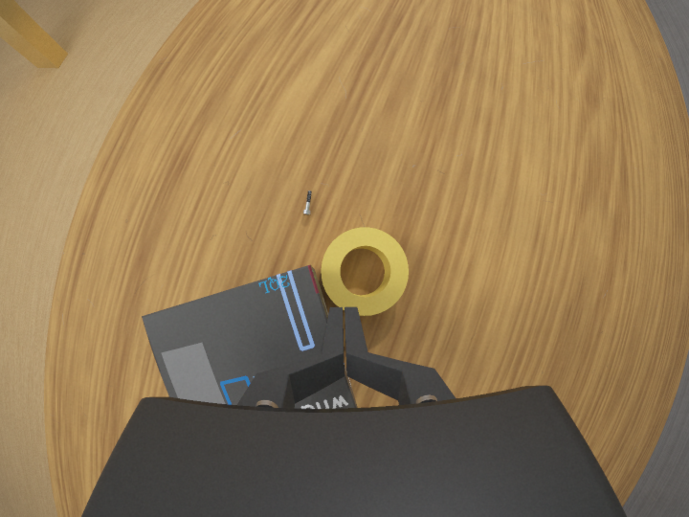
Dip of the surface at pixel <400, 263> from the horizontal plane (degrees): 0
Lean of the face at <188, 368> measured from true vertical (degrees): 90
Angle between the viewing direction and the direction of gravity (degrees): 6
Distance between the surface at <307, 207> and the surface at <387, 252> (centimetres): 6
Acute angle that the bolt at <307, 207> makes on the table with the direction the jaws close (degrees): 82
